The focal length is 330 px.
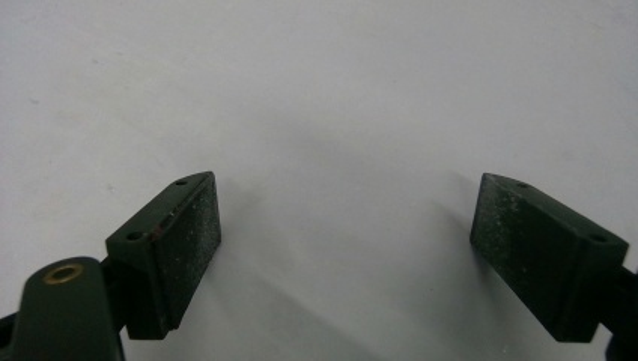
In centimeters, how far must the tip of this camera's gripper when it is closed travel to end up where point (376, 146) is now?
2.2

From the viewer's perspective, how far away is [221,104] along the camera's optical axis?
4.81 inches

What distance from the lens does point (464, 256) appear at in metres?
0.10

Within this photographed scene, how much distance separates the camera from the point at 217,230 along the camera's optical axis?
95mm

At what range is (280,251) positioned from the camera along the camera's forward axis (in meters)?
0.10

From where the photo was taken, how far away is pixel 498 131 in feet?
0.39

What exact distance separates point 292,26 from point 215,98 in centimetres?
4.9

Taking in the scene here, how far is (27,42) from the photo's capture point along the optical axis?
13.7 cm

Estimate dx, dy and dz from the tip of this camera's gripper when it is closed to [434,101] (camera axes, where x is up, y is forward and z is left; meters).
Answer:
(0.036, 0.011, -0.035)

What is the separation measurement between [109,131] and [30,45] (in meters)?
0.06

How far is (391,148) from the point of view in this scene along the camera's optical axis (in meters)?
0.11

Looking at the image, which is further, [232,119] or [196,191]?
[232,119]

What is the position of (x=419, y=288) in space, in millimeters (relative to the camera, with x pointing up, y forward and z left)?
(-30, 92, -28)

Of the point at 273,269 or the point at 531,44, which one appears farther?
the point at 531,44

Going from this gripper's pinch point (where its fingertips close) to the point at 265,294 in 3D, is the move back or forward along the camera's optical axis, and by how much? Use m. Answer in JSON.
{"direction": "back", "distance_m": 0.021}

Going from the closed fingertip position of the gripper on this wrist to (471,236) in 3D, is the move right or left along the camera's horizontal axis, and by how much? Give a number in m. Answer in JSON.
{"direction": "right", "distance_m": 0.037}

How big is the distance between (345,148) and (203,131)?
51mm

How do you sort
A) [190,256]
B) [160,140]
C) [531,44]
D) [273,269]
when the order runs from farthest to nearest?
[531,44] > [160,140] > [273,269] > [190,256]

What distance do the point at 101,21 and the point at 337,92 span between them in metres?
0.11

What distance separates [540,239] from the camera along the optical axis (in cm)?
6.6

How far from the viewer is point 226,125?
0.12 m

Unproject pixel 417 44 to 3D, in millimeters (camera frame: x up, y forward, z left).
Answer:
(58, 138, -42)

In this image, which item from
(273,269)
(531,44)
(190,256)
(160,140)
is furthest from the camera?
(531,44)

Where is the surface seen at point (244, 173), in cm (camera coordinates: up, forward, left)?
(0.2, 10.9, 2.5)

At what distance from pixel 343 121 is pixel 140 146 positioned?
0.236ft

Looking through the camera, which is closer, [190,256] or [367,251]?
[190,256]
